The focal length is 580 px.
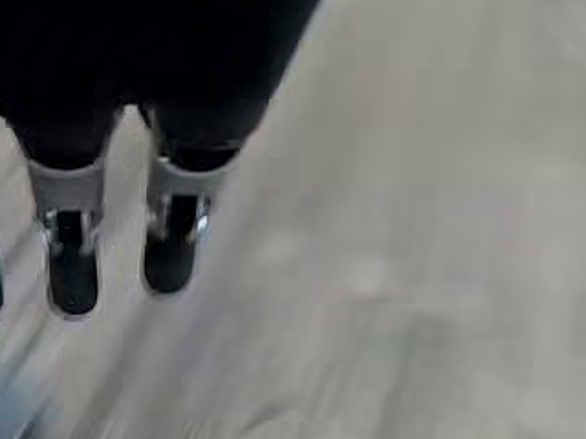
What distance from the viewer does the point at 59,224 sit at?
13.7 cm

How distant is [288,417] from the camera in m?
0.581

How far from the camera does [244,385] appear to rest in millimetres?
597

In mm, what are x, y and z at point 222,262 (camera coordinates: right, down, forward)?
(-79, 48, 661)

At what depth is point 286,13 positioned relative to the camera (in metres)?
0.065

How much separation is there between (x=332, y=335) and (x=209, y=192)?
506 millimetres

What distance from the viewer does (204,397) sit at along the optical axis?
593mm

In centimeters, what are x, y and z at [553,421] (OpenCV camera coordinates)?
(23.0, 18.6, 57.3)

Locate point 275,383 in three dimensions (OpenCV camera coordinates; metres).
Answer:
(-0.016, 0.170, 0.598)

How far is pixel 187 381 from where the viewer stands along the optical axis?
597 mm

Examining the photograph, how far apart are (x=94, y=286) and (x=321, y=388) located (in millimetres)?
459

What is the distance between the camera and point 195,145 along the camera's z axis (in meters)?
0.089

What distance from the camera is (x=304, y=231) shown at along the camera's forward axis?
680mm

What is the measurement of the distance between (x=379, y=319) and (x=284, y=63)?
57.1cm

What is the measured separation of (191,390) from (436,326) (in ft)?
0.840

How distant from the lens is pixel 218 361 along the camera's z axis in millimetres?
610
